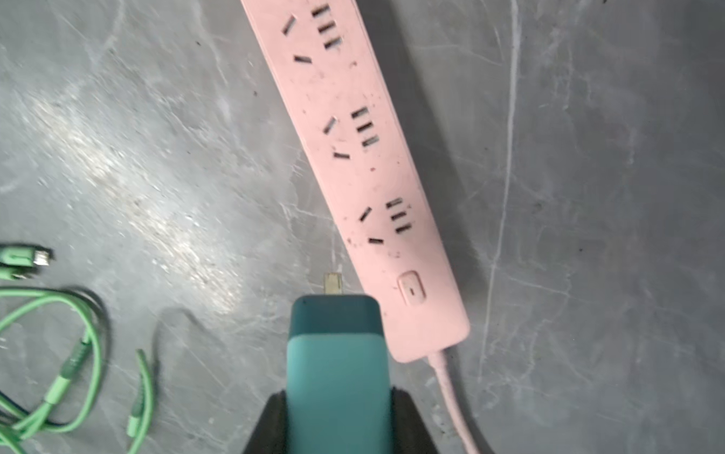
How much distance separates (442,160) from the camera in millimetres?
200

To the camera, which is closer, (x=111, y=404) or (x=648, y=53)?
(x=648, y=53)

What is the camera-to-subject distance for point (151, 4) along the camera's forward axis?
0.533 ft

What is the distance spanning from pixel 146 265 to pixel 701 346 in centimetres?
34.2

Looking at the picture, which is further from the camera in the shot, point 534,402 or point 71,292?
point 534,402

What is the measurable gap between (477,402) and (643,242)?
13.2 cm

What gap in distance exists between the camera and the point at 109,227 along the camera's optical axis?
0.628ft

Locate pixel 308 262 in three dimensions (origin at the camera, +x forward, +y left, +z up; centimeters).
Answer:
(20.9, 3.2, -1.8)

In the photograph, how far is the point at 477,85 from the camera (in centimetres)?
19.1

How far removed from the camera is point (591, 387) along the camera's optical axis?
0.829 ft

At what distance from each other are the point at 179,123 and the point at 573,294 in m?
0.243

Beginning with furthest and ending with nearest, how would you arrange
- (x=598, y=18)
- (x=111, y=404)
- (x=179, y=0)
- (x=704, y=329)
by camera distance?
(x=704, y=329)
(x=111, y=404)
(x=598, y=18)
(x=179, y=0)

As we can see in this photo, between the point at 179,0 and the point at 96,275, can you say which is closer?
the point at 179,0

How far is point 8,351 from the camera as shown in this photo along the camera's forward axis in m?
0.207

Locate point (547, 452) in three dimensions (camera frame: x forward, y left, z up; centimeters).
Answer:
(26.5, -12.2, -14.0)

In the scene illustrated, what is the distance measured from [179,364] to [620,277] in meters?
0.270

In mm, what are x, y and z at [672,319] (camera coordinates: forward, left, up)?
(244, -187, -52)

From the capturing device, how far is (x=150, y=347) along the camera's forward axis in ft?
0.707

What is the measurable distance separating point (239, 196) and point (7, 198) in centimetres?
12.9

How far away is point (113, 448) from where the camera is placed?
23.3 cm

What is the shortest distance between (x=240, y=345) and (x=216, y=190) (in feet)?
0.300

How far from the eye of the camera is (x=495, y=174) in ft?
0.675

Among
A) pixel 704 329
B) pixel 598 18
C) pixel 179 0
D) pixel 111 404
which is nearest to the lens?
pixel 179 0
